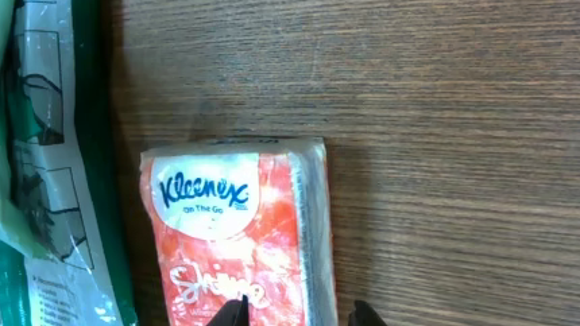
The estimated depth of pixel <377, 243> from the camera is fourteen centimetres.
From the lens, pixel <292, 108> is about fourteen centimetres away.
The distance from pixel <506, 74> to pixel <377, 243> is six centimetres.
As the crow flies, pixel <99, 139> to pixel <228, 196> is seven centimetres.
